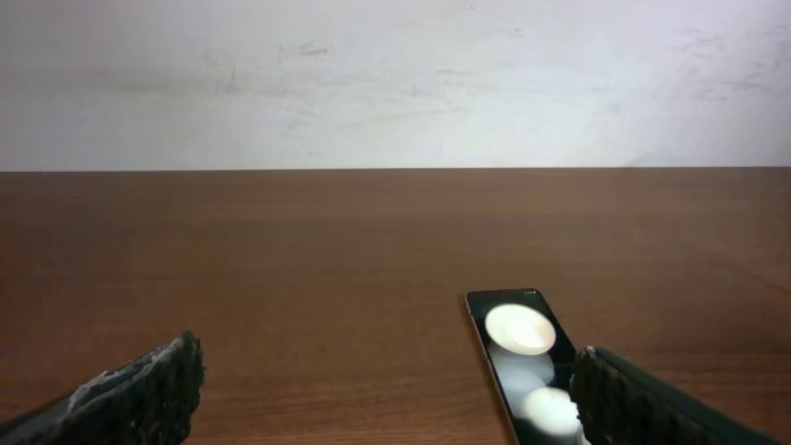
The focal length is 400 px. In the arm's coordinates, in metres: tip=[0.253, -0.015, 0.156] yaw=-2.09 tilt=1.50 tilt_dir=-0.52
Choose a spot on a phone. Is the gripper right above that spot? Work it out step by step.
Phone: pixel (532, 376)
Spot straight below the gripper: below the image
Gap right in the image ≈ 0.100 m
Gap up in the image ≈ 0.129 m
Image right, in the arm's axes = (cos(yaw), sin(yaw)) = (cos(-2.09), sin(-2.09)) = (-0.496, -0.868)
Image up, in the arm's axes = (-sin(yaw), cos(yaw)) = (0.868, -0.496)
Move = gap right · image right + gap up · image up = 0.100 · (-0.496, -0.868) + 0.129 · (0.868, -0.496) = (0.062, -0.151) m
New position = tip + move = (0.253, -0.015) + (0.062, -0.151) = (0.315, -0.166) m
Distance to move = √(0.062² + (-0.151)²) = 0.163 m
Lined up (within 0.02 m)? 0.163 ≥ 0.02, so no
